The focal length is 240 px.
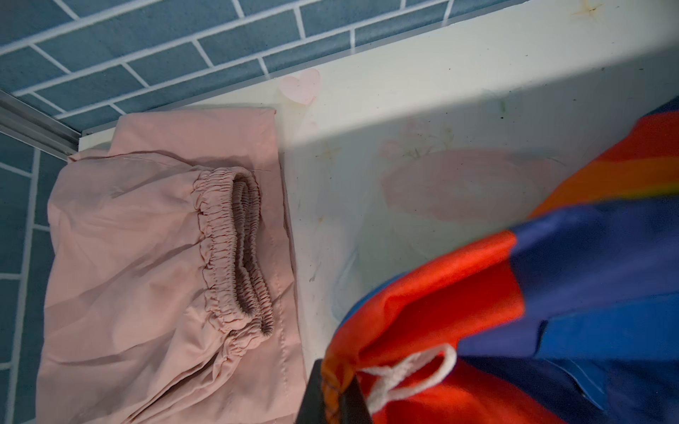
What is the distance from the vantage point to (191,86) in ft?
1.08

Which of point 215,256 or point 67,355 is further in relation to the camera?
point 67,355

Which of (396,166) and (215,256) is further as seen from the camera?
(396,166)

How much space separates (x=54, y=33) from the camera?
0.25 meters

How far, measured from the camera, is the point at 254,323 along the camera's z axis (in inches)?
8.26

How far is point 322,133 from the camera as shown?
284mm

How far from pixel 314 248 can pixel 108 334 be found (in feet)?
0.72

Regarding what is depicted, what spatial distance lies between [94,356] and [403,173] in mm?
363

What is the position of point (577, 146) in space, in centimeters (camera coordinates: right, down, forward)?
(25.5, -8.0, 24.6)

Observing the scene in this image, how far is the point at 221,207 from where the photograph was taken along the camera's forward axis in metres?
0.21

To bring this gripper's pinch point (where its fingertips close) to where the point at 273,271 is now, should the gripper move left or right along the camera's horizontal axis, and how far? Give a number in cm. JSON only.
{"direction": "left", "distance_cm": 5.7}

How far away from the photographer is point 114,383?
0.23 metres

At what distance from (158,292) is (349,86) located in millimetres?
295

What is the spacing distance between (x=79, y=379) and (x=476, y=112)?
1.601 feet

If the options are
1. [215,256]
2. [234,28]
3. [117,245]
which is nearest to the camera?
[215,256]

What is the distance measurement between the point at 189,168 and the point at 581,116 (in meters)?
0.42

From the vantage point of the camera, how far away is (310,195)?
0.877 ft

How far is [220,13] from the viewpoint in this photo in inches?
10.27

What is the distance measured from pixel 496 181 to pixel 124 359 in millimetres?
413

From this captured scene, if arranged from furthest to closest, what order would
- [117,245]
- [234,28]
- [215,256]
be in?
[234,28], [117,245], [215,256]

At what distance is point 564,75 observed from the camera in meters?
0.27

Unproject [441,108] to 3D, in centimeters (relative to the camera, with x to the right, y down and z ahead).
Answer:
(12.7, -12.9, 27.4)

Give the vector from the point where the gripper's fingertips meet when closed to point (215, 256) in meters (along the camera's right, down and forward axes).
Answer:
(-0.102, -0.027, 0.117)

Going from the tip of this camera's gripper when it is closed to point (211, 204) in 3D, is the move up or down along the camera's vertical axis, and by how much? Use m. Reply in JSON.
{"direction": "up", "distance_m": 0.071}

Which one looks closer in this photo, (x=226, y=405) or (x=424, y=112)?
(x=226, y=405)

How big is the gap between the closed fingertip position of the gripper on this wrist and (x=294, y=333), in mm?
140

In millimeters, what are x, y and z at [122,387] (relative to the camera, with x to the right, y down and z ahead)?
(-196, 139, 222)
